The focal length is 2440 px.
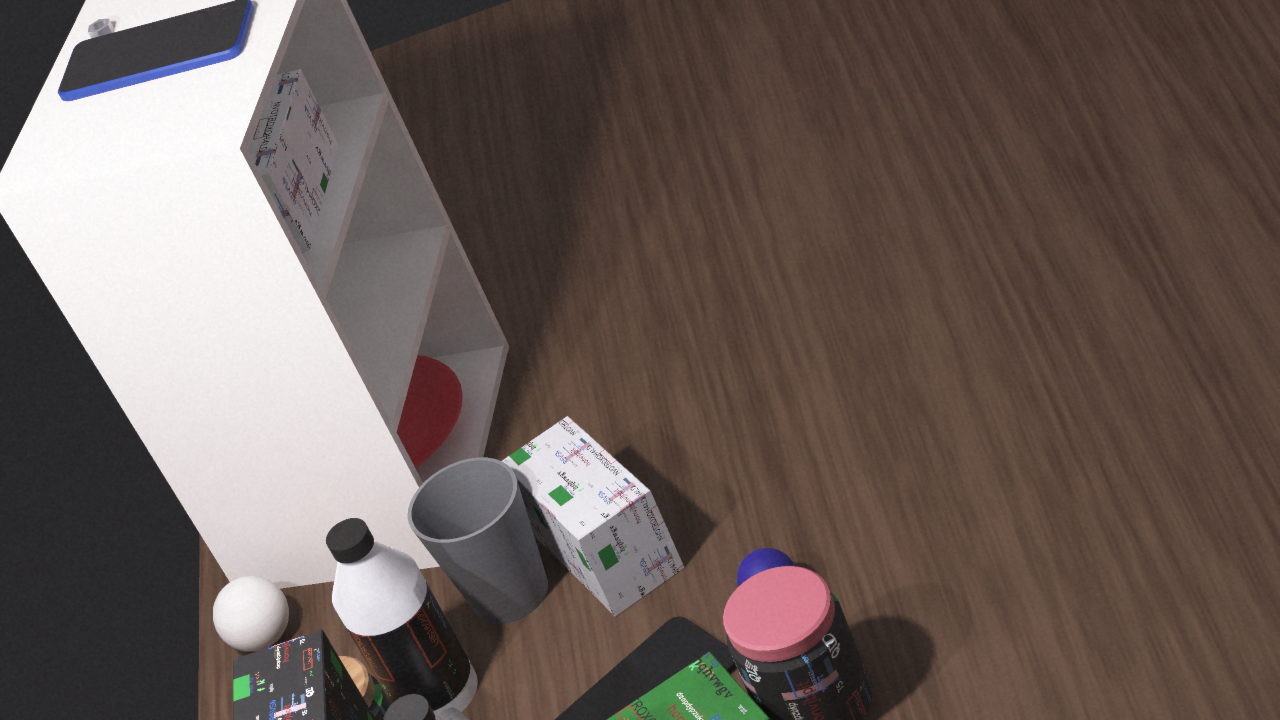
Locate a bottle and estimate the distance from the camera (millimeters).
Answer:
(397,621), 1665 millimeters

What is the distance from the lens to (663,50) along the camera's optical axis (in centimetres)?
228.5

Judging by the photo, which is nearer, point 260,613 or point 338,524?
point 338,524

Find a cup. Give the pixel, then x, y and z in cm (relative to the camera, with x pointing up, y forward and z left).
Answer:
(490, 554), at (-13.8, 172.8, 10.6)

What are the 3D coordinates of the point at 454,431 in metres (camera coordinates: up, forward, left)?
(-0.057, 1.953, 0.148)

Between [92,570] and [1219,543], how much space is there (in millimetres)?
1858

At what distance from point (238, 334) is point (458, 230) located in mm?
488

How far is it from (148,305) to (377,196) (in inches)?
10.76

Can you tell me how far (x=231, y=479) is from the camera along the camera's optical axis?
1814 mm

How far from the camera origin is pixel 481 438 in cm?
193.6

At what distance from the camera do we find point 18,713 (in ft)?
9.734

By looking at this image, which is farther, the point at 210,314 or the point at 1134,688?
the point at 210,314

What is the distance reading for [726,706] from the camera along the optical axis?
1.570 metres

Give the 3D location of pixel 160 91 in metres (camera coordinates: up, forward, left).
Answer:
(0.186, 1.686, 0.331)

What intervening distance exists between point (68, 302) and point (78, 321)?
0.059ft

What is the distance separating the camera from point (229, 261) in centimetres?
166.5

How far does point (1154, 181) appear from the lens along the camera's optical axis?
1.922m

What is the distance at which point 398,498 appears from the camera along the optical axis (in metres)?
1.807

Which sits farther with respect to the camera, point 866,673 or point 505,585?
point 505,585
